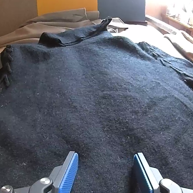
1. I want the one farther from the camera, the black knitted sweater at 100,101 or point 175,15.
Point 175,15.
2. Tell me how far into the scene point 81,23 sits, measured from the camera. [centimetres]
70.8 cm.
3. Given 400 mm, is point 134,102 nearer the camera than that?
Yep.
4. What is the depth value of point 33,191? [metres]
0.058 m.
